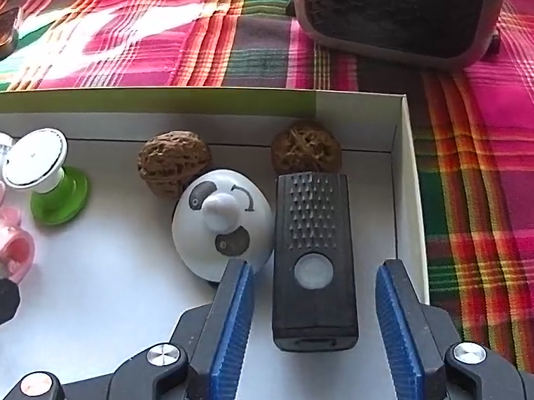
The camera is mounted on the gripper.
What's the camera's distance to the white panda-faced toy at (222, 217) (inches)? 6.0 inches.
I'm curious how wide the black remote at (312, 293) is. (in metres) 0.026 metres.
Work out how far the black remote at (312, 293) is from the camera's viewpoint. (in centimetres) 13.3 centimetres.
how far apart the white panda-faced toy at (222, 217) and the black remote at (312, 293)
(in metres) 0.043 metres.
